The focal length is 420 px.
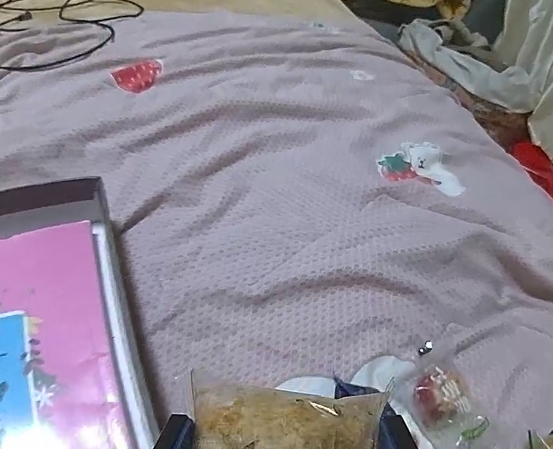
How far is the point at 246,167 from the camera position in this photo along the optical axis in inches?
13.21

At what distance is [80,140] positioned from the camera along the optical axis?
30.9 centimetres

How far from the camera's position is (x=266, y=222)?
0.29 metres

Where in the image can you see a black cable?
(66,12)

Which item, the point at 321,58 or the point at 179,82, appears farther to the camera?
the point at 321,58

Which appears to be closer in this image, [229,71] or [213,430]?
[213,430]

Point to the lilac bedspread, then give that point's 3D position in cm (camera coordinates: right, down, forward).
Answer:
(299,176), at (1.8, -3.9, 34.0)

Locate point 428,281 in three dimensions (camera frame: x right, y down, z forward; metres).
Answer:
(0.103, 0.036, 0.275)

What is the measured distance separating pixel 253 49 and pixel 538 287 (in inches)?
16.35

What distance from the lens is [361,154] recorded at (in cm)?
38.5

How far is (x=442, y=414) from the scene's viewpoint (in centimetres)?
20.7

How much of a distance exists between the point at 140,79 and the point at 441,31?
4.475ft

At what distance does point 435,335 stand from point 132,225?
0.699ft

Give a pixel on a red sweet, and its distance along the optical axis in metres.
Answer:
(444, 396), 0.205 metres

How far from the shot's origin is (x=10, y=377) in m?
0.18

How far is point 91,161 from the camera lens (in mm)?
303

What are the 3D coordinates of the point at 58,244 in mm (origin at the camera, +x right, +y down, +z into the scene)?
(-136, 7, 242)

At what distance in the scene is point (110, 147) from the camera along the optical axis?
315 millimetres

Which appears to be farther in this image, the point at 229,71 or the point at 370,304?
the point at 229,71

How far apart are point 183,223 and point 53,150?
4.90 inches
